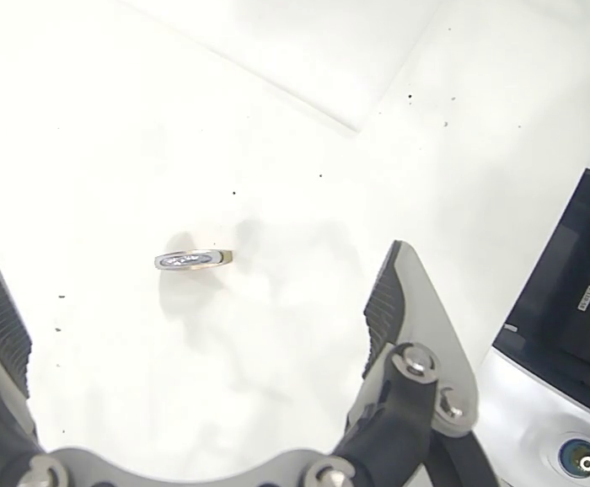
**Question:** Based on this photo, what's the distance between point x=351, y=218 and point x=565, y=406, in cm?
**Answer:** It comes to 49.8 centimetres.

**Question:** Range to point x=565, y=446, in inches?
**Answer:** About 22.9 inches.

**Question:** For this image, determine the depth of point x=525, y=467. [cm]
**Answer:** That's 62.3 centimetres.

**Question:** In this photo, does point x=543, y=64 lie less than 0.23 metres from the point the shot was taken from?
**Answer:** no

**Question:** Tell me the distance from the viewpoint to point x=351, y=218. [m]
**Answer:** About 0.277 metres.

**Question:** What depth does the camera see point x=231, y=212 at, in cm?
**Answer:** Looks like 27.2 centimetres.

